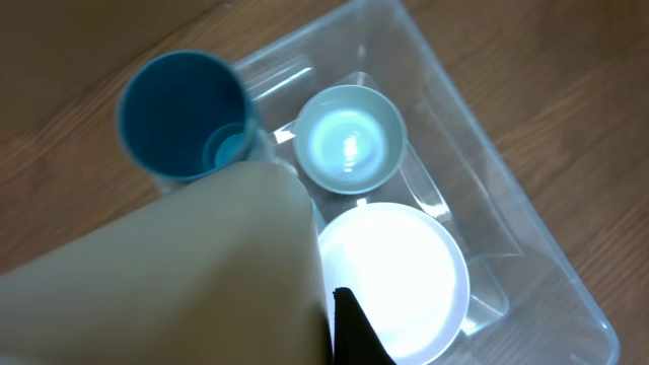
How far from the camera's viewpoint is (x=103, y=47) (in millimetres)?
405

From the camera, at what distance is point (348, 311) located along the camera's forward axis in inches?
2.97

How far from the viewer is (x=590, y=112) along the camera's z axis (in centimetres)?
42.8

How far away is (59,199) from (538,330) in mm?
615

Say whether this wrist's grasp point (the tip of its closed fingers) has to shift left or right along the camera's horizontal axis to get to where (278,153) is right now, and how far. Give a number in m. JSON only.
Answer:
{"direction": "left", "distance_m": 0.060}

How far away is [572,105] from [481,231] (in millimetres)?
222

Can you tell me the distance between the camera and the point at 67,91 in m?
0.43

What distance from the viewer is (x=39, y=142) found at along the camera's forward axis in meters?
0.44

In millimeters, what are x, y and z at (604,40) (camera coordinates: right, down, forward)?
(377, -194, 440)

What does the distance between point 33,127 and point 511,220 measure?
0.59 meters

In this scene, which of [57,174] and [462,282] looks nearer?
[462,282]

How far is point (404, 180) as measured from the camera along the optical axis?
1.380 ft

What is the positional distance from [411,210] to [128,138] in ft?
0.94

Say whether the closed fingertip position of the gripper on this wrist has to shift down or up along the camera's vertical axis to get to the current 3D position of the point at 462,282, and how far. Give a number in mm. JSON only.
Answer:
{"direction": "down", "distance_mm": 77}

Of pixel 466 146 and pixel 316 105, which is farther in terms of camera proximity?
pixel 316 105

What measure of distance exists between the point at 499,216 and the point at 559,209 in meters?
0.15

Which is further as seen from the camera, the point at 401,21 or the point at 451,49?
the point at 451,49

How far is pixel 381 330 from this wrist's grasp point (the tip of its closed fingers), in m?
0.32

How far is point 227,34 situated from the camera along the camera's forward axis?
1.485ft

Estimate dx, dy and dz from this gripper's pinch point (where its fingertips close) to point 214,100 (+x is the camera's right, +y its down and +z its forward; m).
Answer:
(-0.095, -0.106, 0.190)

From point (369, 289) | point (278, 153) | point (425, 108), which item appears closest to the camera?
point (425, 108)

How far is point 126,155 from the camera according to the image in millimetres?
432

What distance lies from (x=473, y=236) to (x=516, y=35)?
0.28 metres

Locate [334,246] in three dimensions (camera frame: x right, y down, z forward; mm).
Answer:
(10, 73, 382)

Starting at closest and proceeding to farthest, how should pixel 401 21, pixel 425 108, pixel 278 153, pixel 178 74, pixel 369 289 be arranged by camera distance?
1. pixel 178 74
2. pixel 401 21
3. pixel 425 108
4. pixel 369 289
5. pixel 278 153

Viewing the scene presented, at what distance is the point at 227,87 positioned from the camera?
0.26 m

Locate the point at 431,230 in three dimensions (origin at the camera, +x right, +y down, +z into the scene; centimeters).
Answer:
(12.2, 5.4, 37.9)
